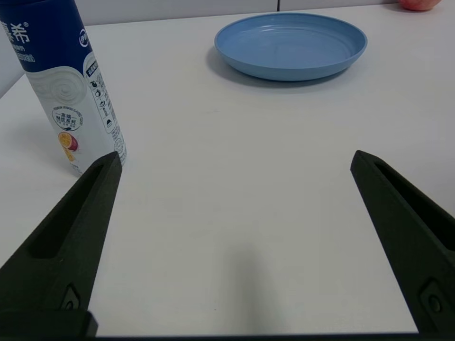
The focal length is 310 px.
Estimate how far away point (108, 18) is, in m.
0.591
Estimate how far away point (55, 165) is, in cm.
28.7
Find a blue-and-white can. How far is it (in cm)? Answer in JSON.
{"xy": [43, 26], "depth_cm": 18.2}
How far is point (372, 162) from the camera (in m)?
0.108
